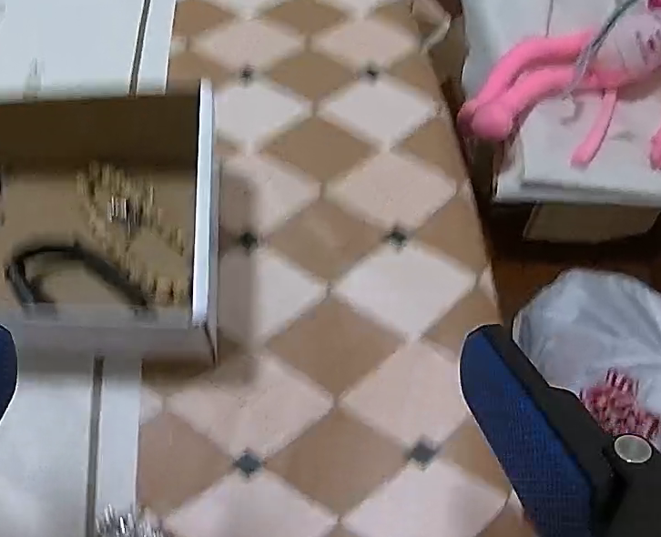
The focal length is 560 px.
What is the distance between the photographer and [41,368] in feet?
0.86

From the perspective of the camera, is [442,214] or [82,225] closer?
[82,225]

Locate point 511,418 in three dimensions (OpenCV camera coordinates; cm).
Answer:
(3.3, 2.8, 9.7)

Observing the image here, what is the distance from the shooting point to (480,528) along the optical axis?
0.25 meters

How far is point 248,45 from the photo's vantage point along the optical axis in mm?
362

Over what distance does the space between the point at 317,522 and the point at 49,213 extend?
224mm

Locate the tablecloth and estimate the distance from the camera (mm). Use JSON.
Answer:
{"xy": [331, 279], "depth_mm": 301}

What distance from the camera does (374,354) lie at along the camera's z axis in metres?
0.29

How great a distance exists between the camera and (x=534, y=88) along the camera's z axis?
0.67 meters

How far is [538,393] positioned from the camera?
9.2cm

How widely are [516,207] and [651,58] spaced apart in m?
0.30

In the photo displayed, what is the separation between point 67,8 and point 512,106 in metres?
0.51

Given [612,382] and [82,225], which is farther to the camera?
[612,382]

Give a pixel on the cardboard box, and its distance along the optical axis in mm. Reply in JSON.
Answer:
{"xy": [59, 227], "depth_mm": 294}

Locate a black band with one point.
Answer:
(59, 271)

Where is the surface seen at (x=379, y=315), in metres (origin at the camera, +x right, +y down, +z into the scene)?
(0.026, 0.025, 0.296)

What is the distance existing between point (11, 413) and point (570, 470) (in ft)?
0.88

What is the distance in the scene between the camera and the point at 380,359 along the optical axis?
28.6cm

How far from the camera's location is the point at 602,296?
26.60 inches

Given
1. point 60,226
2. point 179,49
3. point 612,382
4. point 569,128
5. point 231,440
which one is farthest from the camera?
point 569,128
